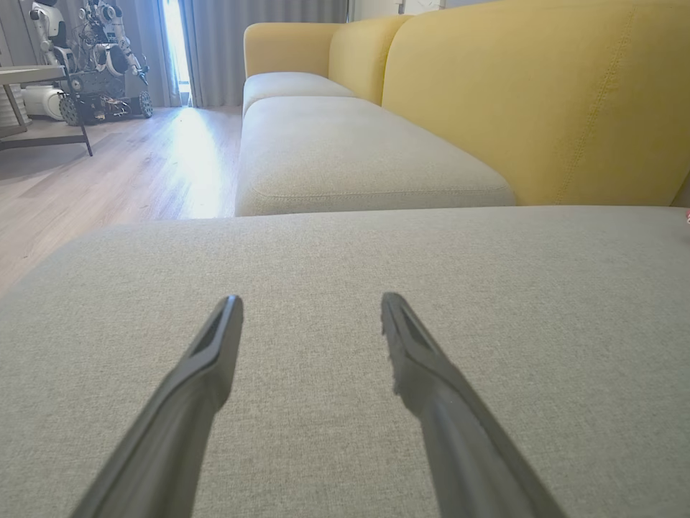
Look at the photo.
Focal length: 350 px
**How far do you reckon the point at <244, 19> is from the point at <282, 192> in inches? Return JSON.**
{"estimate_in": 130.5}

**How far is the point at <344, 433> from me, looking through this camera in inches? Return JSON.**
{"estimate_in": 8.1}

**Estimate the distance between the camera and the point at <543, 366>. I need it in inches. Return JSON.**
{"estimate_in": 10.2}

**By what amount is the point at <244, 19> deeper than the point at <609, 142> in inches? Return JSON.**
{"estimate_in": 97.3}

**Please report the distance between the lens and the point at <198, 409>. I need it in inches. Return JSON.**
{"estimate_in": 2.7}

